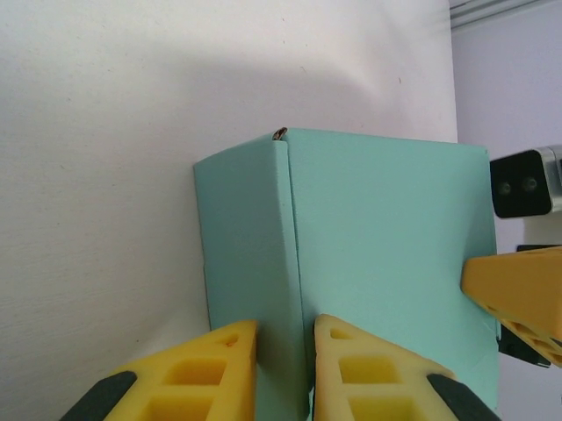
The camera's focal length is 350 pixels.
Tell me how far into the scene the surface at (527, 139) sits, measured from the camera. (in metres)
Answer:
0.574 metres.
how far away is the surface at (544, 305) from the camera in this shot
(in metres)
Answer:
Estimated at 0.145 metres.
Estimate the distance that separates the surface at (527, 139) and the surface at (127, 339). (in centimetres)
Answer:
It's about 68.5 centimetres.
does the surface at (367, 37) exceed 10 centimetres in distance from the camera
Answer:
yes
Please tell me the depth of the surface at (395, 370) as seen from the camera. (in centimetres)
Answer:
The depth is 6.4 centimetres.
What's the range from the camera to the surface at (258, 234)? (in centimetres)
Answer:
Roughly 8.8 centimetres from the viewpoint.
